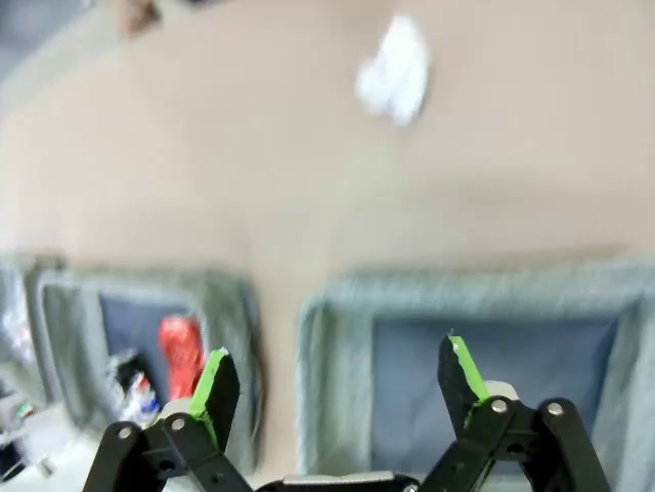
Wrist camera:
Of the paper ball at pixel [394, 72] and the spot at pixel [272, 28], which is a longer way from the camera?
The spot at pixel [272, 28] sits farther back.
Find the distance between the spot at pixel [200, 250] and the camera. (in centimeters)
36.8 cm from the camera.
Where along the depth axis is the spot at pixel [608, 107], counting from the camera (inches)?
8.6 in.
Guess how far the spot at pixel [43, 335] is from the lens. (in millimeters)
About 416 mm from the camera.
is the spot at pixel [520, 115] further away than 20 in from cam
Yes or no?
No
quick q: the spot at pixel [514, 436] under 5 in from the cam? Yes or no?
Yes
